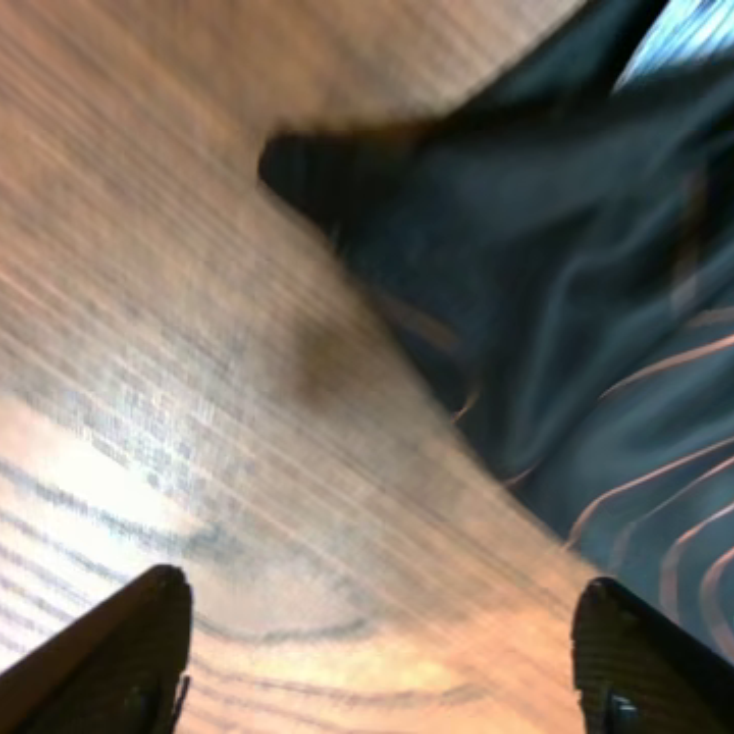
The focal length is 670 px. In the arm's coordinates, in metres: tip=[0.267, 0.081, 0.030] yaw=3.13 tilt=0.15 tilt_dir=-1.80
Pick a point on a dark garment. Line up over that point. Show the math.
Dark garment: pixel (692, 268)
Where the gripper would land: (375, 475)
Gap right in the picture ≈ 0.058 m
Gap up in the picture ≈ 0.043 m
Picture right, in the arm's axes = (cos(yaw), sin(yaw)) = (cos(3.13), sin(3.13)) = (-1.000, 0.012)
Picture up, in the arm's axes = (-sin(yaw), cos(yaw)) = (-0.012, -1.000)
Move = gap right * picture right + gap up * picture up = 0.058 * (-1.000, 0.012) + 0.043 * (-0.012, -1.000) = (-0.059, -0.042) m
Target = tip + move = (0.267, 0.081) + (-0.059, -0.042) = (0.208, 0.039) m
Length of the move = sqrt((-0.059)^2 + (-0.042)^2) = 0.072 m
Already lined up (within 0.02 m)? 0.072 >= 0.02, so no
